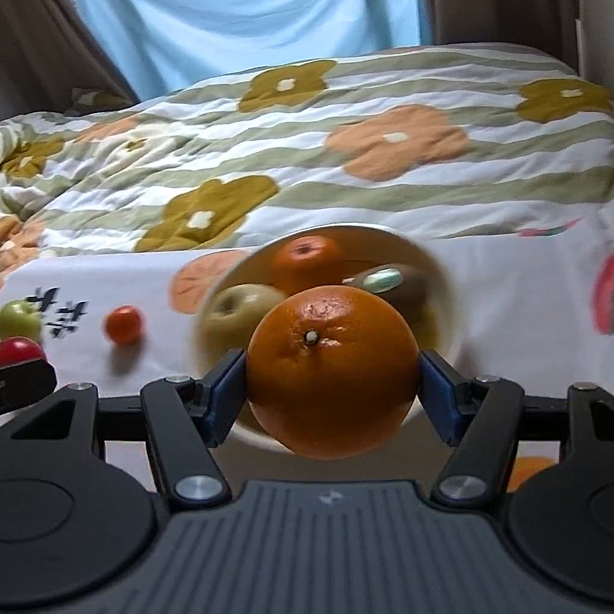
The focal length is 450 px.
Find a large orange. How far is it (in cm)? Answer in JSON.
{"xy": [331, 360], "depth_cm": 11.5}
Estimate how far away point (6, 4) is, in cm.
126.3
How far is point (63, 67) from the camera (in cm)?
155.3
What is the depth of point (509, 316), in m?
0.31
